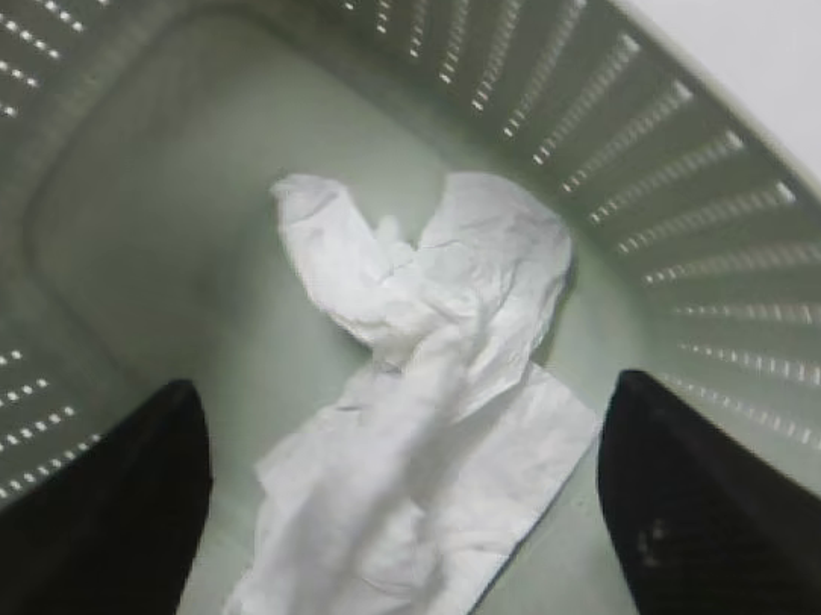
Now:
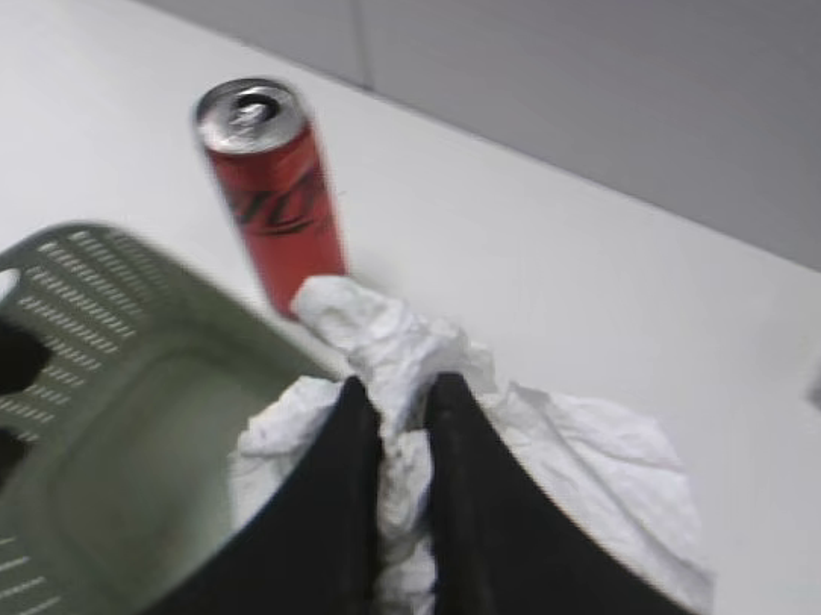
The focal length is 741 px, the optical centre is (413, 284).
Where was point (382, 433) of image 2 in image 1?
moved
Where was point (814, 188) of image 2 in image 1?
out of view
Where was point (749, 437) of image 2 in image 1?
out of view
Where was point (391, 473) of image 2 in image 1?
moved
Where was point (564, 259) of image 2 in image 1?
out of view
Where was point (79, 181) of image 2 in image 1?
out of view
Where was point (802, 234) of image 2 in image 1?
out of view
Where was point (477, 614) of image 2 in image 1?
on the gripper
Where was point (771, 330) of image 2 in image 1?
out of view
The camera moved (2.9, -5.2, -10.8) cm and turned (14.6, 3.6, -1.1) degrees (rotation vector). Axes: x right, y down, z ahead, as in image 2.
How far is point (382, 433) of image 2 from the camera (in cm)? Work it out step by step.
Same point in image 1: it moved, so can't triangulate
Depth by eye ≈ 10.3 cm
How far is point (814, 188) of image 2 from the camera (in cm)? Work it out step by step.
Same point in image 1: out of view, so can't triangulate
Depth by eye ≈ 38.3 cm
